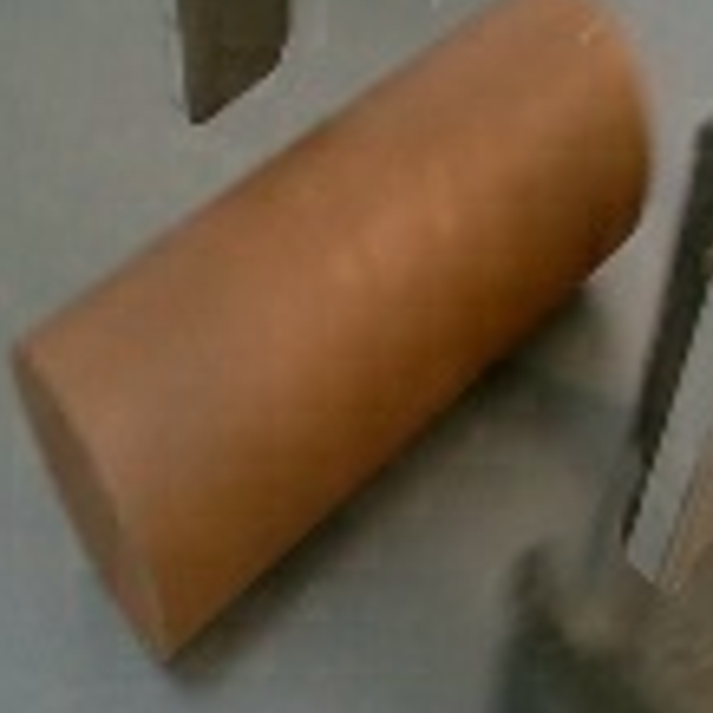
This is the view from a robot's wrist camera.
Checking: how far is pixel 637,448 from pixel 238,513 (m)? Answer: 0.066 m
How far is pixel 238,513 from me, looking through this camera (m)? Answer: 0.142 m
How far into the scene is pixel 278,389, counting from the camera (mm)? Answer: 145 mm
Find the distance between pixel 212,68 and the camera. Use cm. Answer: 14.9 cm
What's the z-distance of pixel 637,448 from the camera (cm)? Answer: 16.5 cm
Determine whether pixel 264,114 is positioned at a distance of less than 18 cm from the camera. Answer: nope
